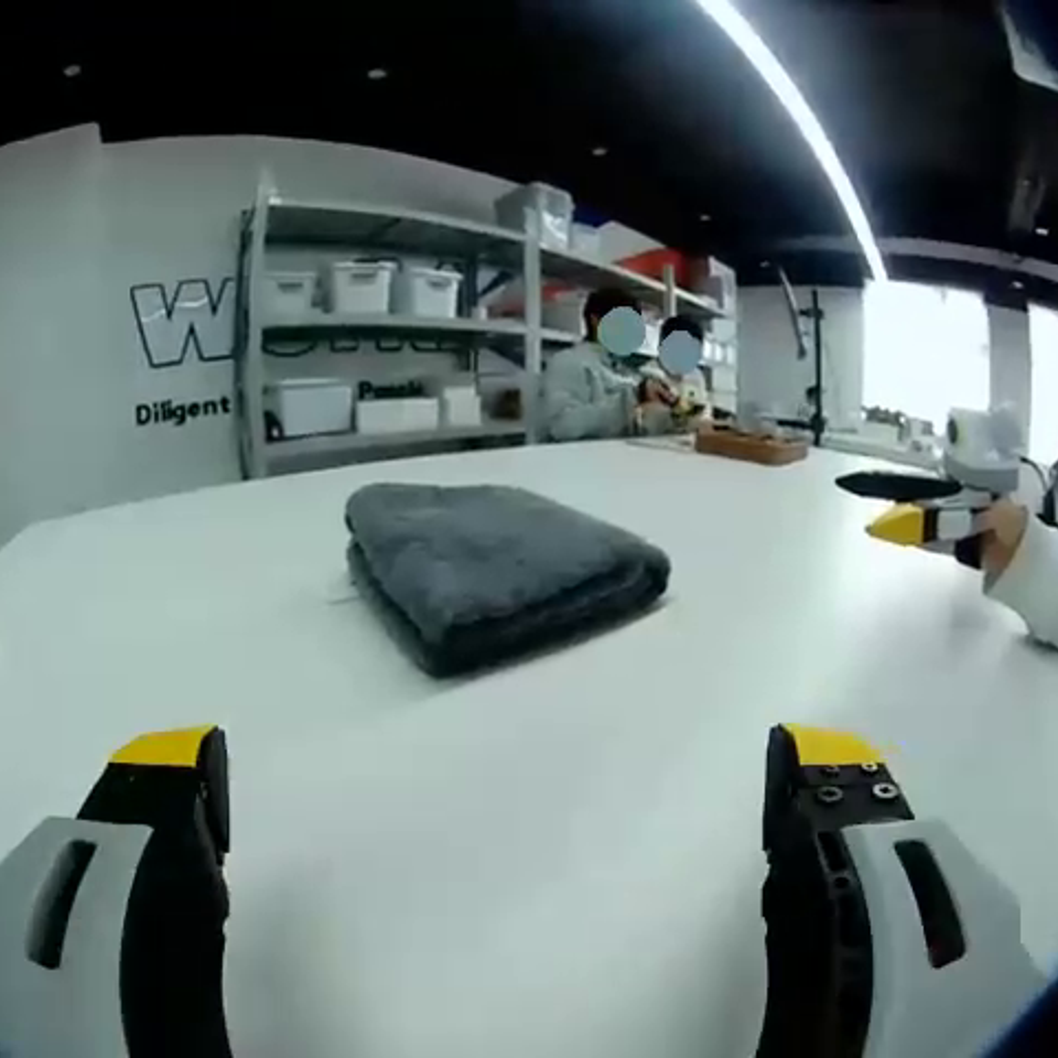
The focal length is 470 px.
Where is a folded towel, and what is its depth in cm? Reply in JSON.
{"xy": [501, 569], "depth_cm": 26.2}
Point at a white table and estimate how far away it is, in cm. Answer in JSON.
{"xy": [505, 880], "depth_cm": 12.0}
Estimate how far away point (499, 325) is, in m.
2.334
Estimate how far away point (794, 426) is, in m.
2.010
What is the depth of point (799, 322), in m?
1.492
